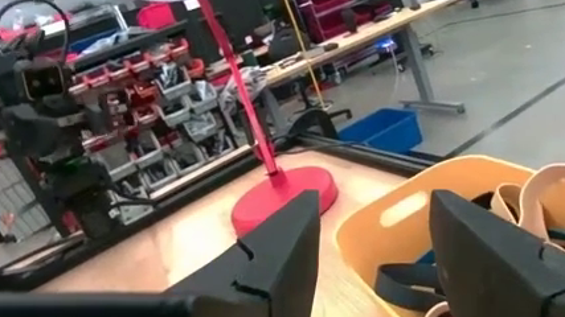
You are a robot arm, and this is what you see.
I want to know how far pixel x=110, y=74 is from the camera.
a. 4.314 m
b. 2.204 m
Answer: b. 2.204 m
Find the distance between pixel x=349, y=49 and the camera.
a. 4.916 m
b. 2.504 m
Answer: b. 2.504 m
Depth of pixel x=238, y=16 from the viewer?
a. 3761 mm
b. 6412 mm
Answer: a. 3761 mm
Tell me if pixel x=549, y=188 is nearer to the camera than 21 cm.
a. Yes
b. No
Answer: b. No
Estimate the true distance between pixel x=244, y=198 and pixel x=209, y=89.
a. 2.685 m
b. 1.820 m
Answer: b. 1.820 m
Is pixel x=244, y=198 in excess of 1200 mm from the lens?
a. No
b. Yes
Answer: a. No
